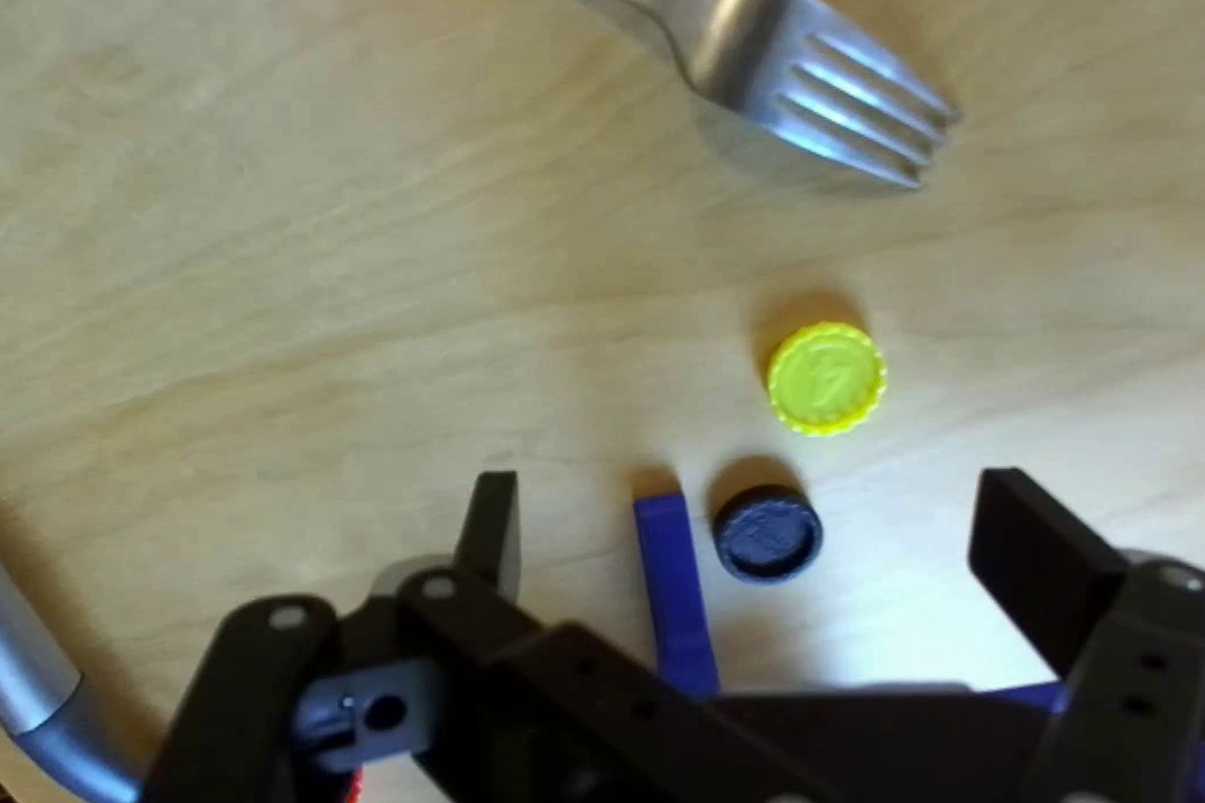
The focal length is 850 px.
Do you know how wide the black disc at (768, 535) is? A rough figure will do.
3 cm
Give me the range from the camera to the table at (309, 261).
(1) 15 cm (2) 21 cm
2
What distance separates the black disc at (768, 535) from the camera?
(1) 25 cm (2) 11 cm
1
